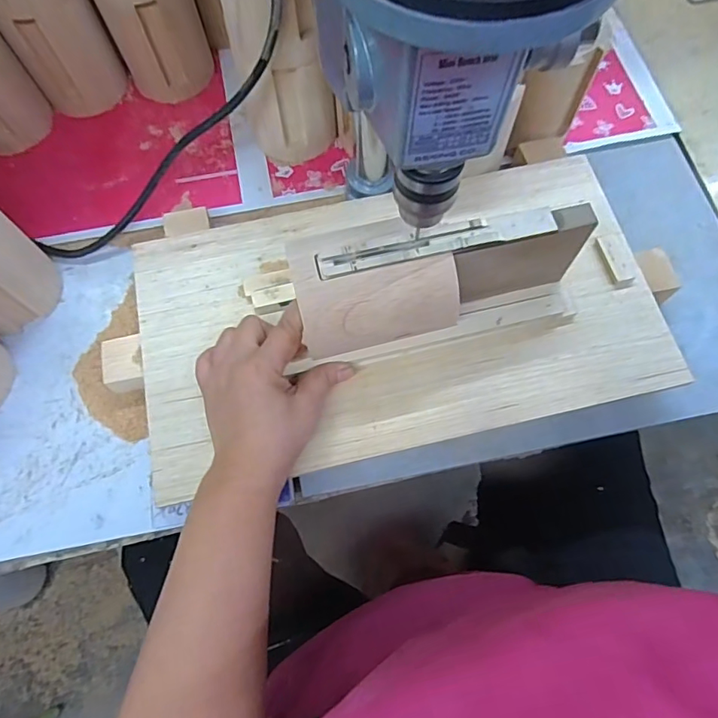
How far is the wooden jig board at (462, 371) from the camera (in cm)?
35.7
